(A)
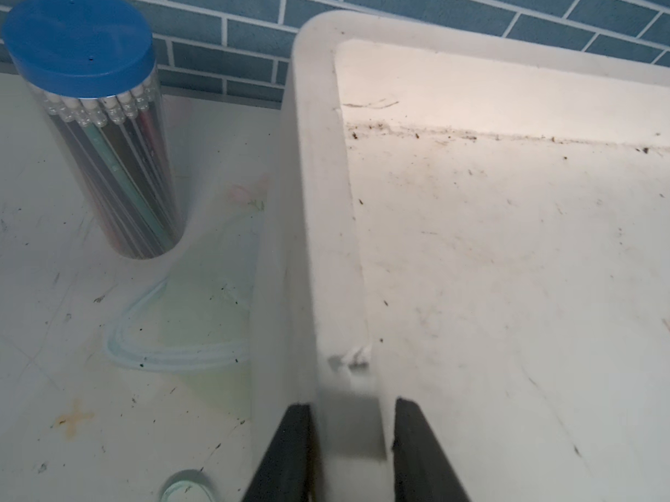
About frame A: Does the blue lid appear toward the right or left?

left

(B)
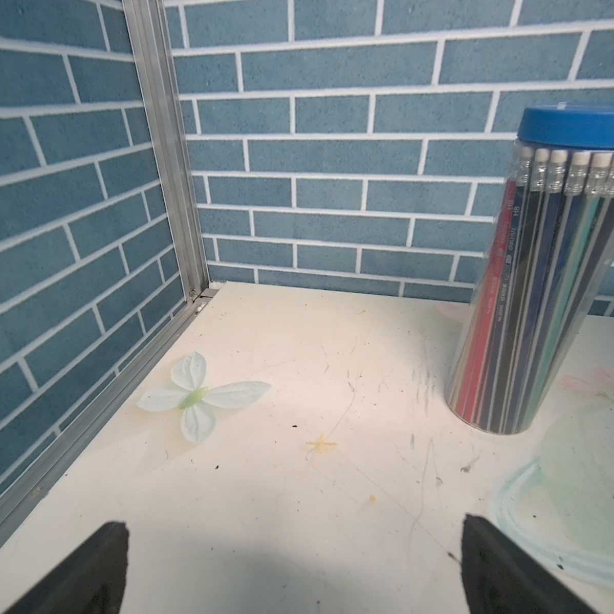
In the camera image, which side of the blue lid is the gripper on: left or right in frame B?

left

